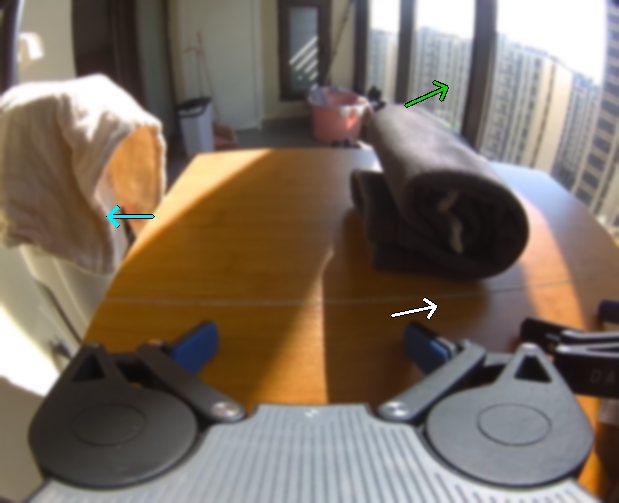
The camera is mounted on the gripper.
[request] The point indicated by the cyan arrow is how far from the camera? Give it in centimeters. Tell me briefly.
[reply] The depth is 19.8 cm.
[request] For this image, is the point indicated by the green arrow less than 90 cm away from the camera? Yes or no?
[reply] no
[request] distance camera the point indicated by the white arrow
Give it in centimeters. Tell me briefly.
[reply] It's about 19.5 cm away.
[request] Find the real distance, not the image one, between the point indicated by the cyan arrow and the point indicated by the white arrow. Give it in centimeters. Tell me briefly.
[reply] Somewhere around 27.1 cm.
